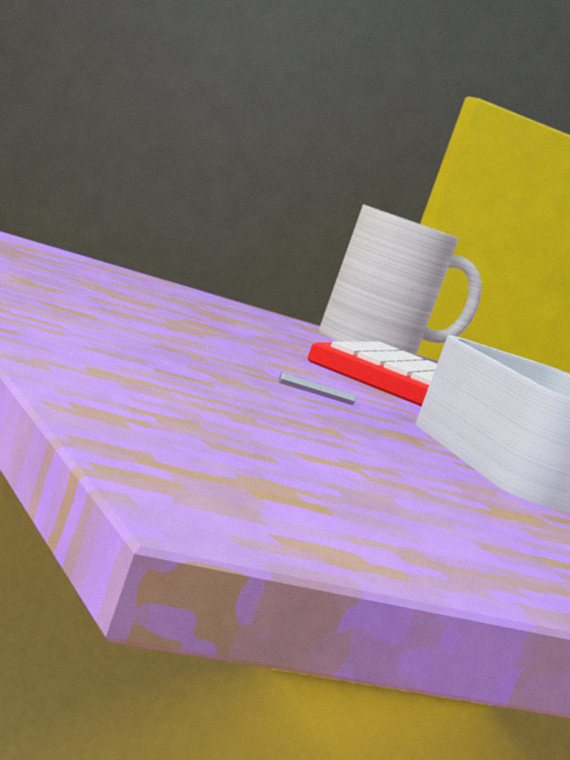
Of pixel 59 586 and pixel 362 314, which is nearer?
pixel 362 314

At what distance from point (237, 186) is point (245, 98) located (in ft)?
0.896

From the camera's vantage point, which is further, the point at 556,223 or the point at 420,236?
the point at 556,223

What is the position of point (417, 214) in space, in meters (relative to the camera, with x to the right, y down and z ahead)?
(0.415, -0.520, 4.415)

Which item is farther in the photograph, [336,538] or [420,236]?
[420,236]

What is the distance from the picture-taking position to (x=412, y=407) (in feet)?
2.855

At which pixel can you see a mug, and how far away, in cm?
(395, 283), 107.7 cm

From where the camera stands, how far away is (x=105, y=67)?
4373 mm

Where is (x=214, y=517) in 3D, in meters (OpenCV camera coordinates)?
(-0.023, 0.045, 0.457)

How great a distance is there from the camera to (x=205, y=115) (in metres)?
4.387

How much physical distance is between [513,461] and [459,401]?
77 mm

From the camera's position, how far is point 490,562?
530 millimetres

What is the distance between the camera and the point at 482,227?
2909mm

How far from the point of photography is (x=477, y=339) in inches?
117.28

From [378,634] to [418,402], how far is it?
1.501ft

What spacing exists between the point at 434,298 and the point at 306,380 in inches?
13.38

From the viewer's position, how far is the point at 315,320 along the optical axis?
4470 millimetres

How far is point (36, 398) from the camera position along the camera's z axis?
0.538 m
